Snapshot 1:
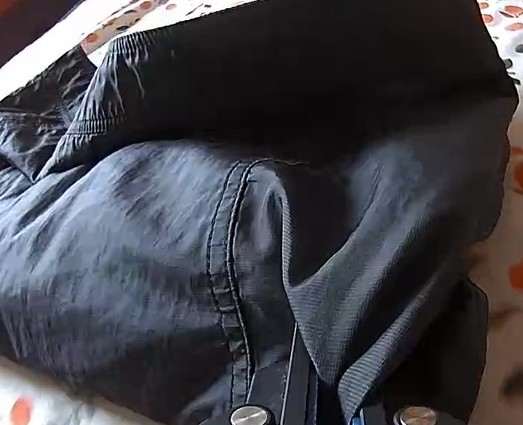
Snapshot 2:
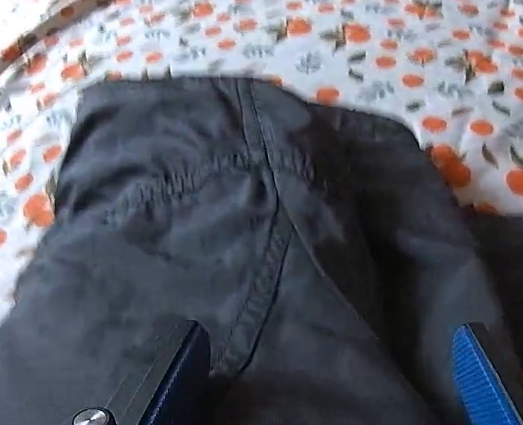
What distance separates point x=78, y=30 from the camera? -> 21.4 inches.
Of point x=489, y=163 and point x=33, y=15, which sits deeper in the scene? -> Point x=33, y=15.
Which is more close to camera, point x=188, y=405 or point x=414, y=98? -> Point x=188, y=405.
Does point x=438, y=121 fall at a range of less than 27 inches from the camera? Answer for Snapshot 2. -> Yes.
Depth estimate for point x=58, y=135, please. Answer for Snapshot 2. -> 16.0 inches.
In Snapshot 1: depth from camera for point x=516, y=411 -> 5.8 inches.
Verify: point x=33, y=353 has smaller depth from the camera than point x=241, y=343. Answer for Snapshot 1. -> No.
